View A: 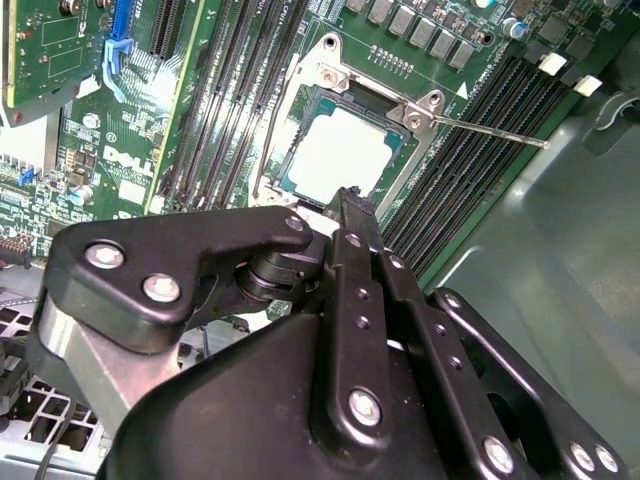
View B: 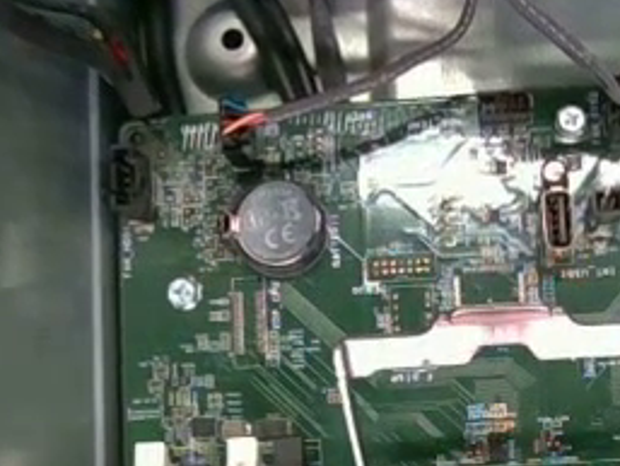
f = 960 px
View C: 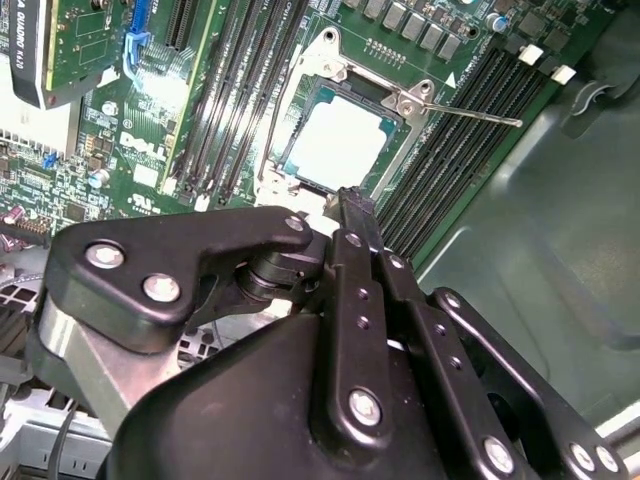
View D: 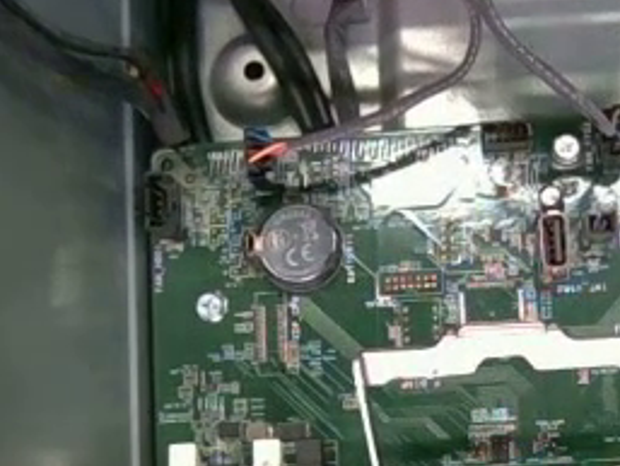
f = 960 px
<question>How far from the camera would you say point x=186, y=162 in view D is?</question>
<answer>~10.5 inches</answer>
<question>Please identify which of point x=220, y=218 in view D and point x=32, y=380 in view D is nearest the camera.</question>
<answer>point x=32, y=380 in view D</answer>
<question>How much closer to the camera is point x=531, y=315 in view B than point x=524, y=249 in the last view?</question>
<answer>1.3 inches</answer>
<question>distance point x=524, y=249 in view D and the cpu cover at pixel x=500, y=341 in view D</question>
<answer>~1.0 inches</answer>
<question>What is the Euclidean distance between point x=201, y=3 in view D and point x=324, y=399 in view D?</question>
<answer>~4.8 inches</answer>
